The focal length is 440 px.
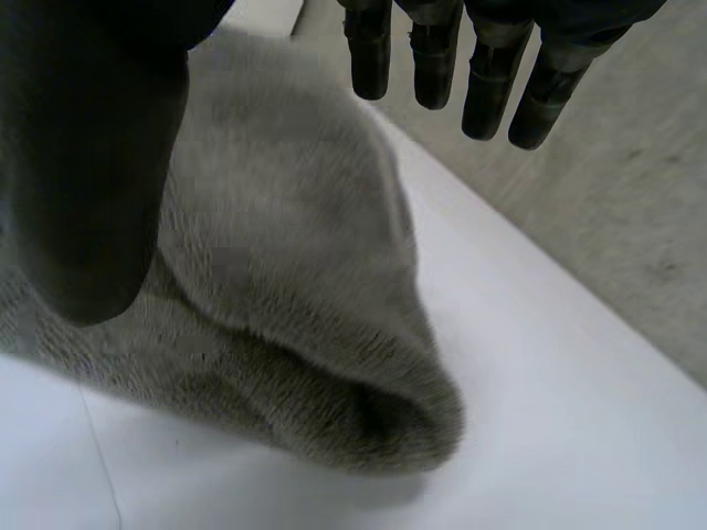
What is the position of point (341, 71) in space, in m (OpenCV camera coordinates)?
(-0.015, -0.354, 0.808)

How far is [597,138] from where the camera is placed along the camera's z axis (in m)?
0.521

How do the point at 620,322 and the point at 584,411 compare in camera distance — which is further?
the point at 620,322

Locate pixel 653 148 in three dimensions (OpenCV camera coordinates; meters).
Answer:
(0.340, -0.126, 0.482)

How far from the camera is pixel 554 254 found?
562 mm

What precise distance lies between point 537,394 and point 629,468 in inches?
2.96

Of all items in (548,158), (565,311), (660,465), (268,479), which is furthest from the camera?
(548,158)

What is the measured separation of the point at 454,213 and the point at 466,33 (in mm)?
301

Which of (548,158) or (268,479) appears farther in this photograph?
(548,158)

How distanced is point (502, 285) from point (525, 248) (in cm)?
14.5

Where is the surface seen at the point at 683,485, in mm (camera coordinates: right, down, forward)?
(239, 161, 309)

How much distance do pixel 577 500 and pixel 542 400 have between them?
2.73 inches

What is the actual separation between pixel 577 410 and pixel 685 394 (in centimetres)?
18.8

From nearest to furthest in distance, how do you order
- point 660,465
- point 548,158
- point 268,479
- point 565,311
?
point 268,479 → point 660,465 → point 565,311 → point 548,158

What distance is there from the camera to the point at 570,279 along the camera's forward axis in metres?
0.529

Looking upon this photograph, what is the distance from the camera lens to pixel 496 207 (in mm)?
613

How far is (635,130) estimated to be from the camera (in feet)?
1.618

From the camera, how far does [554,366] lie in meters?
0.356

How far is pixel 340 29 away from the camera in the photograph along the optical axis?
801 mm

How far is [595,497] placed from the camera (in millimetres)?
278

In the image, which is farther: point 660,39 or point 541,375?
point 660,39

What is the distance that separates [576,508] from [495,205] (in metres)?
0.421

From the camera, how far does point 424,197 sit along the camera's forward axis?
505 millimetres
